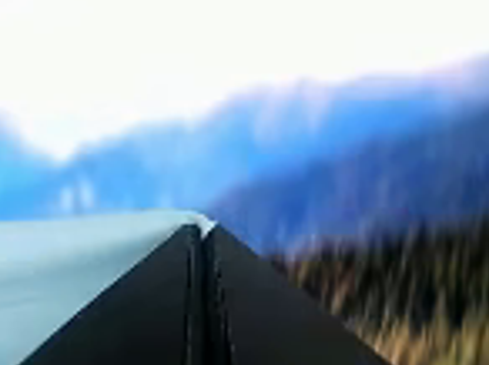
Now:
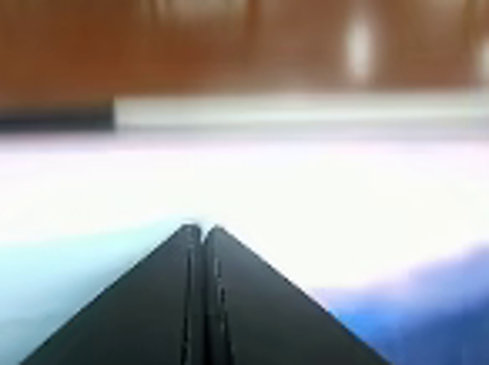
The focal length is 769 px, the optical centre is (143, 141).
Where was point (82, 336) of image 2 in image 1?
on the gripper
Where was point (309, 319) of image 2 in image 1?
on the gripper
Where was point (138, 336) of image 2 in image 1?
on the gripper
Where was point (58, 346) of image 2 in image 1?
on the gripper
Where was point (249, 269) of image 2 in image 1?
on the gripper
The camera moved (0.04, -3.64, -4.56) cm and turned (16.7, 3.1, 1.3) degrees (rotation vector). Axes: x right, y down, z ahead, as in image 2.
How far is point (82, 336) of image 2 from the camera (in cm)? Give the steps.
Same point in image 1: it moves with the camera, so can't triangulate
Estimated depth ≈ 11.5 cm
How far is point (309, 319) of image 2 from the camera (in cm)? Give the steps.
Same point in image 1: it moves with the camera, so can't triangulate
Estimated depth ≈ 12.3 cm
